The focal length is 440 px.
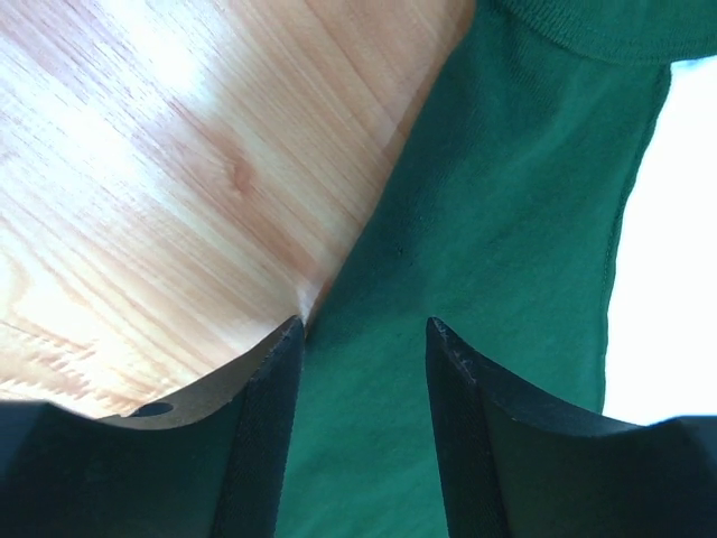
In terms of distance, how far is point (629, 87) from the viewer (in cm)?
13.0

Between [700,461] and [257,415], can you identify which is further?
[257,415]

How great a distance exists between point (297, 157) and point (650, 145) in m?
0.116

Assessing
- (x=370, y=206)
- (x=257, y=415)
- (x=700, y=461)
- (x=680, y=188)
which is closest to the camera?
(x=700, y=461)

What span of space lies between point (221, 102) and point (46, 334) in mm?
90

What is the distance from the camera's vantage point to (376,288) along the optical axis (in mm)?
148

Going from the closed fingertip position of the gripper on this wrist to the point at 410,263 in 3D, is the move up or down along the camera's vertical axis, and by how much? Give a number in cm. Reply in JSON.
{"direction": "up", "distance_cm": 2.3}

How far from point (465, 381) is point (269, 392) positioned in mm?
44

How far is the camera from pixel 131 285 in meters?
0.131

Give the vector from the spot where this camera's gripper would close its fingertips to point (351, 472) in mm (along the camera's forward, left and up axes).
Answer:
(50, 6, -71)

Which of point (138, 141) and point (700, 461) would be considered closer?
point (700, 461)

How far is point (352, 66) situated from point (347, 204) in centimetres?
3.8

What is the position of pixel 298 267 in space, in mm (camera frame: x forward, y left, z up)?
(140, 22, 2)

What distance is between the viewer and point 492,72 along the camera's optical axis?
0.385 ft

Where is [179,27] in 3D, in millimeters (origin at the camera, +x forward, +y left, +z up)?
(101, 43, 57)

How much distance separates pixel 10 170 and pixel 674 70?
187 mm

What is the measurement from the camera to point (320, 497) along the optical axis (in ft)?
0.660

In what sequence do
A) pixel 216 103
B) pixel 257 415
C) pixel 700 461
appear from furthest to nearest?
pixel 216 103 > pixel 257 415 > pixel 700 461

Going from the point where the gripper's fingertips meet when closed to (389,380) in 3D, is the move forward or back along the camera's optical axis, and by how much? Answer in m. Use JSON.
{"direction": "forward", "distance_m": 0.024}

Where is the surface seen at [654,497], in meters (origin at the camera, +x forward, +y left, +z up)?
(0.037, -0.025, -0.020)

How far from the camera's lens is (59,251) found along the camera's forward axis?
121 millimetres

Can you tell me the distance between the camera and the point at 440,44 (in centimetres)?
11.5

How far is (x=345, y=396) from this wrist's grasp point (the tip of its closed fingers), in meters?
0.038

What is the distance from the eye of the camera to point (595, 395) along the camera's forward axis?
207 mm

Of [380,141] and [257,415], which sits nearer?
[257,415]

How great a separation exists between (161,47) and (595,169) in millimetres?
131

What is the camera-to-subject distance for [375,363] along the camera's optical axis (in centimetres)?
16.7
